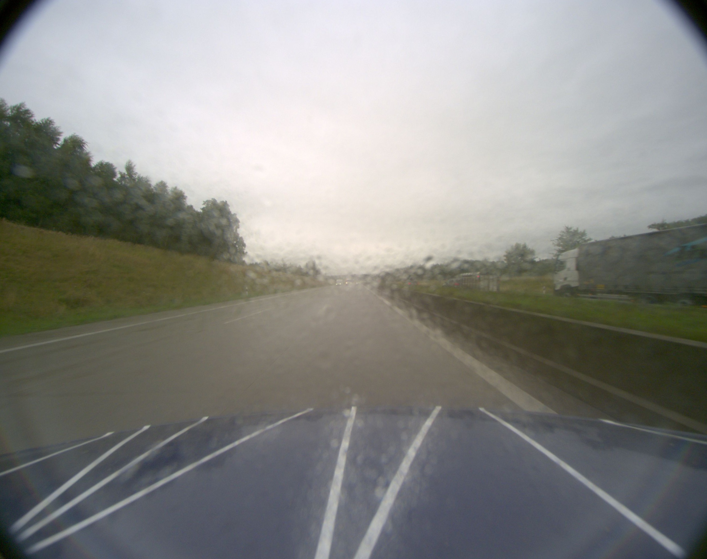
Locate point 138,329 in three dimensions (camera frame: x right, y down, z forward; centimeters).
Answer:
(-852, 187, 980)

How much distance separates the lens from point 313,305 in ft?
56.9

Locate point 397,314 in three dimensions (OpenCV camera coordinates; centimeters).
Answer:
(189, 145, 1102)

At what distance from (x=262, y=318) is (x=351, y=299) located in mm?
9781

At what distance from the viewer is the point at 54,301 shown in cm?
1327

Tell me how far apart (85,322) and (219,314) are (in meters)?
5.29

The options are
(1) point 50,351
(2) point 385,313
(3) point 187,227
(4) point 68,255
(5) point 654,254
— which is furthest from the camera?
(3) point 187,227

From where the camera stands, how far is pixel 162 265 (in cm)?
2750

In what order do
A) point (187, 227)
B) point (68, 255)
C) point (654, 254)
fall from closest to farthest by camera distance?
point (654, 254) → point (68, 255) → point (187, 227)

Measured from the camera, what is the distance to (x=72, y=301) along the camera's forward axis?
13928 mm

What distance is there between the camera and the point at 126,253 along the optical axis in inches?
1010

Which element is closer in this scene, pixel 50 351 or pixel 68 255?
pixel 50 351

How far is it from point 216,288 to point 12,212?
21.3 meters

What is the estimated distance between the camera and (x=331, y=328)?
28.0ft

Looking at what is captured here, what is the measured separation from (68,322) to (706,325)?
1930 cm

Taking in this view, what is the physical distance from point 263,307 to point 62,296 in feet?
34.8

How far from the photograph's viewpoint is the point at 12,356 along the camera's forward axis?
6.48 metres

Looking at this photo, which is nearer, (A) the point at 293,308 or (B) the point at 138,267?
(A) the point at 293,308

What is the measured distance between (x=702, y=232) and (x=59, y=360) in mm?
23015

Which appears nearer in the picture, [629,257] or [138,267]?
[629,257]

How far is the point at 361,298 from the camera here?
2106 centimetres

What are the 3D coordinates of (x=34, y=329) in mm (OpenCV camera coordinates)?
(-12373, 1825, 9581)

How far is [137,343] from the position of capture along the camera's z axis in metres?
7.42
